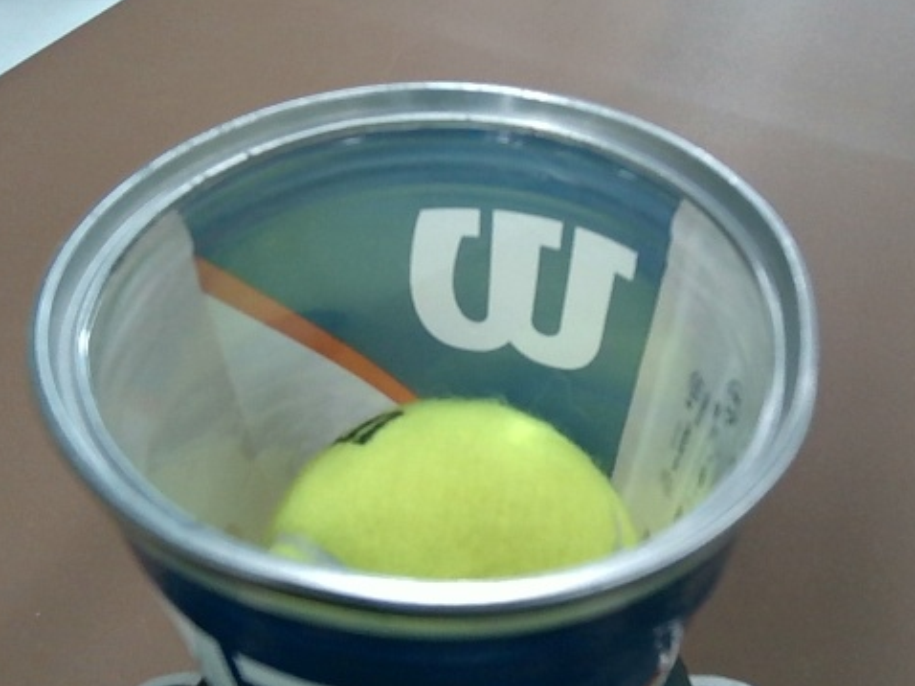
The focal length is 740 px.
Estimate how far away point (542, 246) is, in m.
0.131
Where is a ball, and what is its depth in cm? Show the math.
Position in the image: (443, 487)
Edge pixels: (291, 488), (611, 488)
Size in the image = 611 - 291 = 320 px
Physical size ~ 6.5 cm
Depth = focal length * physical size / size in the image = 740 * 6.5 / 320 = 15.0 cm
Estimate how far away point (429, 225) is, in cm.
13.2
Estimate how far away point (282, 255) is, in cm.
12.7
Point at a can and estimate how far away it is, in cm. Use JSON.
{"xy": [349, 253], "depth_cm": 13.2}
